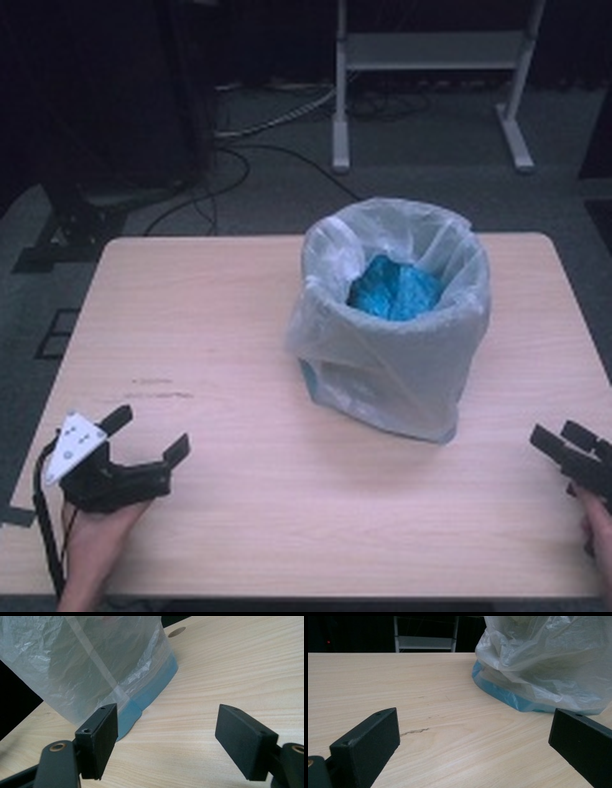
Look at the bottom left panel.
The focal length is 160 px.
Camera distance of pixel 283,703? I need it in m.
Roughly 0.139 m
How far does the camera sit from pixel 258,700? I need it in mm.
Roughly 153 mm
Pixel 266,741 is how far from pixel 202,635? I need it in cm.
Roughly 29.2 cm
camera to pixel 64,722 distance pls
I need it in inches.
Roughly 13.8 in
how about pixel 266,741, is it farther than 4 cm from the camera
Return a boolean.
True
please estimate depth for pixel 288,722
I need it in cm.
Roughly 12.6 cm
